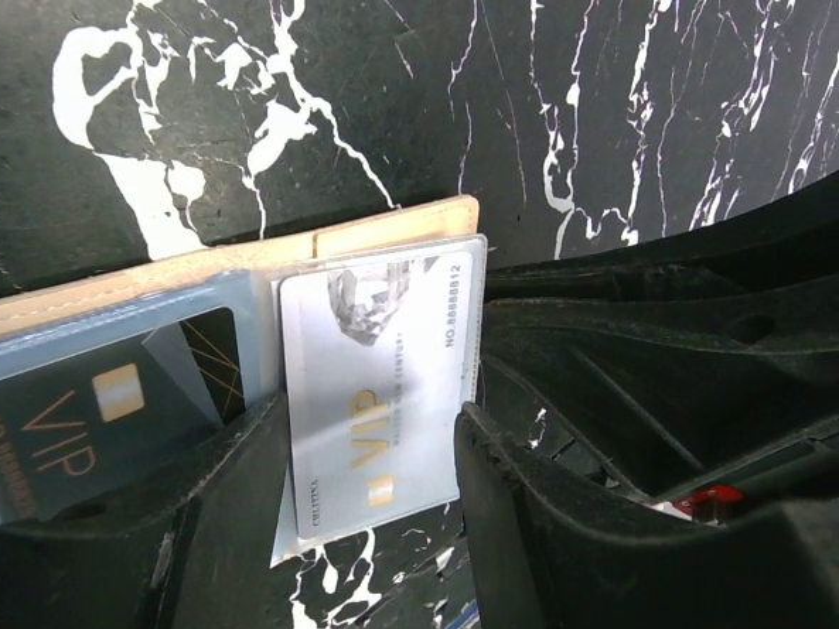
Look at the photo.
Measuring x from the photo's centre, increasing to the left, is the dark VIP card near 64,431's horizontal error negative or positive?

Positive

Going to the dark VIP card near 64,431 after the pale VIP card near 375,332, would the gripper head right or left?

Left

